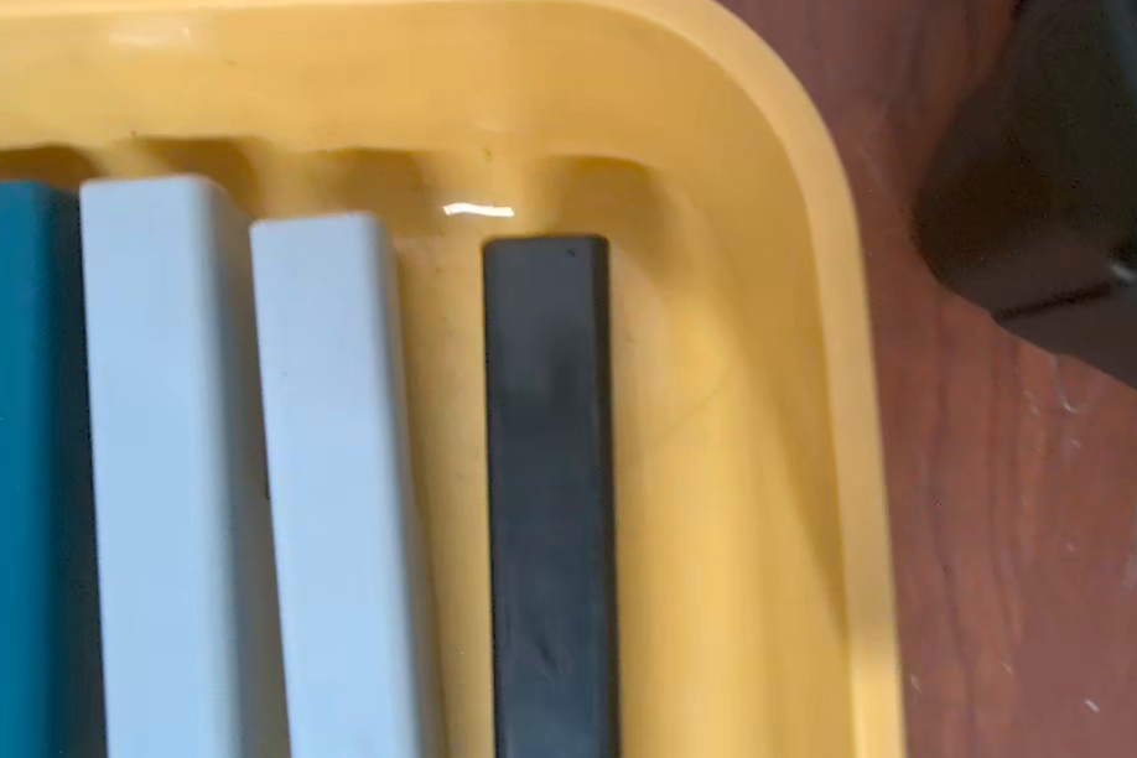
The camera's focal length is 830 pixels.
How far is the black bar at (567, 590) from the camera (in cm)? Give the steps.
Actual span ≈ 2.7 cm
Endpoints: (493, 592), (614, 589)
Span in pixels = √((614 - 493)² + (592 - 589)²) = 121 px
Depth = focal length · actual span / span in pixels = 830 · 2.7 / 121 = 18.5 cm
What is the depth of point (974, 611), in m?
0.205
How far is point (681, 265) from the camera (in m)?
0.204
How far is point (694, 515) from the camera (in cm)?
20.7
